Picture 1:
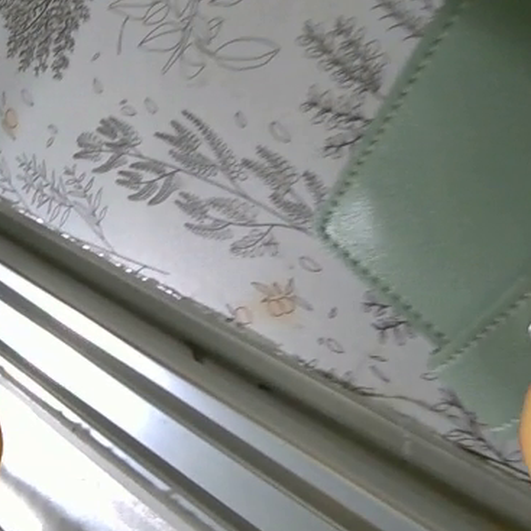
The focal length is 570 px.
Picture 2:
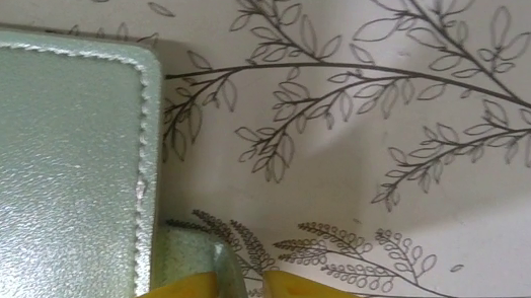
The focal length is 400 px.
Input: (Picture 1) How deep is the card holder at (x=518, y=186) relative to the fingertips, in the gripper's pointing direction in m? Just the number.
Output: 0.027
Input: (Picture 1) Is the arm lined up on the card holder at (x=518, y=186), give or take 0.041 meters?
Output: No.
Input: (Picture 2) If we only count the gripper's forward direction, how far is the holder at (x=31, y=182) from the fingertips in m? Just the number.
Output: 0.009
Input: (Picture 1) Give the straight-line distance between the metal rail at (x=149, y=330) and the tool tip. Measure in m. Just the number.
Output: 0.117
